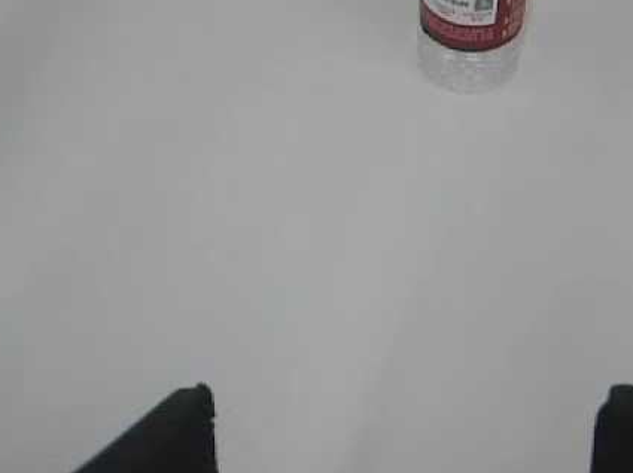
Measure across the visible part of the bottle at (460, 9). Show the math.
Real span ≈ 5.9 cm
Edges: (421, 9), (525, 11)
Span in the image = √((525 - 421)² + (11 - 9)²) = 104 px
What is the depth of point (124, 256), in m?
0.386
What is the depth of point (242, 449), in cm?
33.1
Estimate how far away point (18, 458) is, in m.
0.328
